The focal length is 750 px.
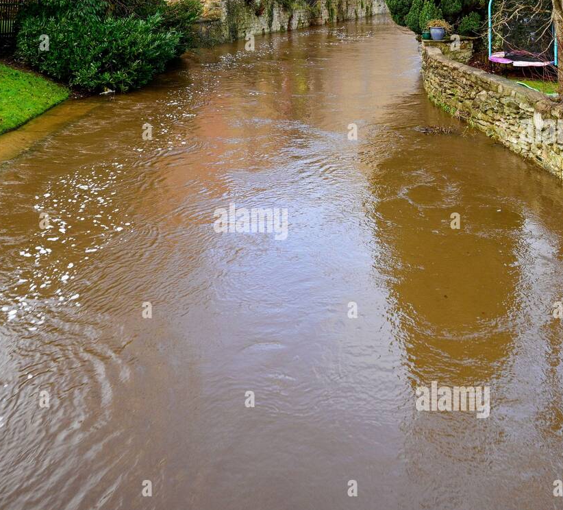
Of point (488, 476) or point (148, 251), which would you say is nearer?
point (488, 476)

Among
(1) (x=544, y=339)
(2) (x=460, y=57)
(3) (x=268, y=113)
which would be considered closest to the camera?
(1) (x=544, y=339)

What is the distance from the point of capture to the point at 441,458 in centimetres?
462

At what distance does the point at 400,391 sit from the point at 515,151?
7.96 meters

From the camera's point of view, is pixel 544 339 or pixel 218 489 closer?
pixel 218 489

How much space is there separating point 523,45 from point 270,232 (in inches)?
546

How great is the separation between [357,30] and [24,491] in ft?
134

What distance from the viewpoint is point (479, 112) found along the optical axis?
46.0 feet

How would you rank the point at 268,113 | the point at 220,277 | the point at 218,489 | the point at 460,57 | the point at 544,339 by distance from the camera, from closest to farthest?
the point at 218,489 → the point at 544,339 → the point at 220,277 → the point at 268,113 → the point at 460,57

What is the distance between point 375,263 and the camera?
7.71 meters

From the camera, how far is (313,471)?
14.5 feet

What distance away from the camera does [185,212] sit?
30.4 ft

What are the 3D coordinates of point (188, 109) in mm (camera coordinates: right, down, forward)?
(-2059, -3224, 16487)

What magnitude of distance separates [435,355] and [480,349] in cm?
39

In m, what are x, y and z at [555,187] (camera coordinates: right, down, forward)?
(3.78, -0.93, 10.48)

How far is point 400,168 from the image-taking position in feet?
37.8

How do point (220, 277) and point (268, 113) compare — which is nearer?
point (220, 277)

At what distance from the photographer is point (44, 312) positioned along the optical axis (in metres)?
6.38

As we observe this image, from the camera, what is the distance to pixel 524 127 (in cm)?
1190

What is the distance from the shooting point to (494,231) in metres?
8.73

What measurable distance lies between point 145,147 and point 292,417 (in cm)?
862

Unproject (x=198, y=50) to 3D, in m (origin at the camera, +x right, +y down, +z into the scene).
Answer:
(-3.19, -7.82, 28.48)

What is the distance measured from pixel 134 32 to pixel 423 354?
14839mm
